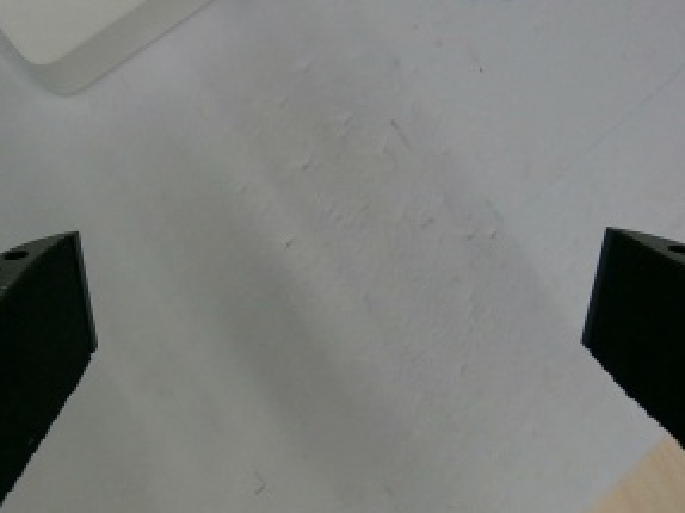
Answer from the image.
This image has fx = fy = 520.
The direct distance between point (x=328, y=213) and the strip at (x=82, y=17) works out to 5in.
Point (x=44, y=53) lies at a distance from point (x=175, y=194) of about 3in.
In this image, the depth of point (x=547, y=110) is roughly 10in.
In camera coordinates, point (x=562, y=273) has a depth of 9in.
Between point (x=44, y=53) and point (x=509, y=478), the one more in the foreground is point (x=44, y=53).
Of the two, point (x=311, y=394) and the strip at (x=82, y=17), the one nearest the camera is the strip at (x=82, y=17).
